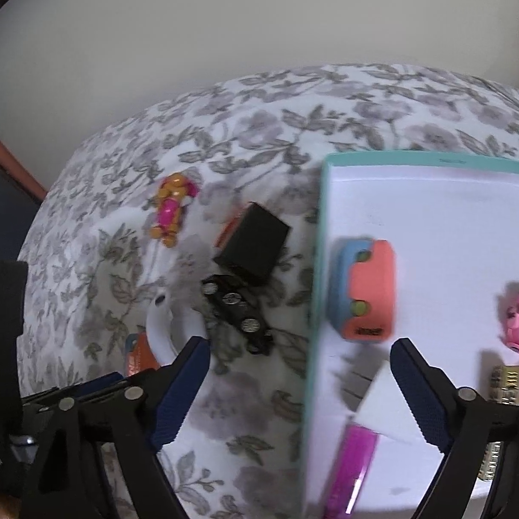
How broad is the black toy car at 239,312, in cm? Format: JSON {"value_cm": 2.7}
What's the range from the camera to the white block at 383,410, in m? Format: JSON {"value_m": 0.126}
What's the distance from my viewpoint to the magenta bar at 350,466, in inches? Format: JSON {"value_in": 5.2}
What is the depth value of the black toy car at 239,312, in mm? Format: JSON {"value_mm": 171}
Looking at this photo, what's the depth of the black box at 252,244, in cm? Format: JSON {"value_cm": 18.5}
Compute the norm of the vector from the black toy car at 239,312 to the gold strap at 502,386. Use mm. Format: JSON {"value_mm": 182}
